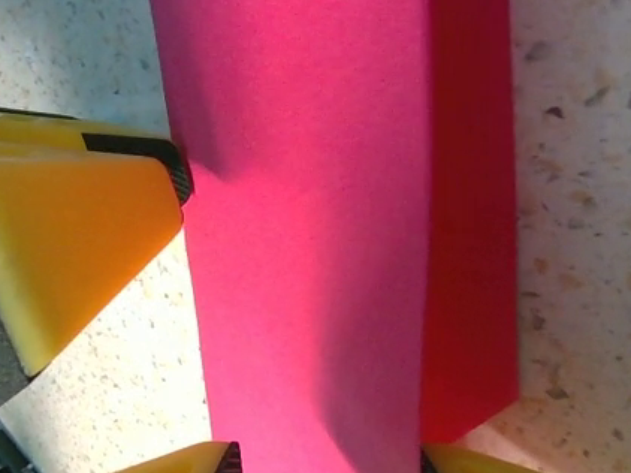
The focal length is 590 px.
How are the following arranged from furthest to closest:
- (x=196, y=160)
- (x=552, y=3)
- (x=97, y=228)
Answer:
(x=196, y=160) > (x=97, y=228) > (x=552, y=3)

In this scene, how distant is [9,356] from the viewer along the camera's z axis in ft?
0.292

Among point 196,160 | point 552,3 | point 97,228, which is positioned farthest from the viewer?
point 196,160

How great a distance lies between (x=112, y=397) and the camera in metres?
0.248

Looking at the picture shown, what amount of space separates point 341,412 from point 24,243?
0.203 ft

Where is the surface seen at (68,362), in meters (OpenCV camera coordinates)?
(-0.121, 0.062, 0.284)

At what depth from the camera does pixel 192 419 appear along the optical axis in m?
0.194

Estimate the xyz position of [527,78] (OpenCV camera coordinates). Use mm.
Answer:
(29, -21, 79)

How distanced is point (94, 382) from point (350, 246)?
0.676ft

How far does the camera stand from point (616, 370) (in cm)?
8.1

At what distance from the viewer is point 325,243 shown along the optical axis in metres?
0.102

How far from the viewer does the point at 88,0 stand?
6.44 inches

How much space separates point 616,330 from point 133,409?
0.656ft

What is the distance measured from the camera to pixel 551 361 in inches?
3.49

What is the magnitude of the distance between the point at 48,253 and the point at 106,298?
1.3 cm

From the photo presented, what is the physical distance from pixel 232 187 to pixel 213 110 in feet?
0.054

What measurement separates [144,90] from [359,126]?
86mm

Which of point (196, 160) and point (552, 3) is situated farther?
point (196, 160)

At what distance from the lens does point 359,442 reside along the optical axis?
0.106 metres

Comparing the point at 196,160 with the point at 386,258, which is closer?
the point at 386,258

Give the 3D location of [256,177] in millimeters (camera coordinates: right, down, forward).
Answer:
(-12, -11, 115)

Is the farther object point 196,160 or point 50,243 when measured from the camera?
point 196,160

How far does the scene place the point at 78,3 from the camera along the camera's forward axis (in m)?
0.169
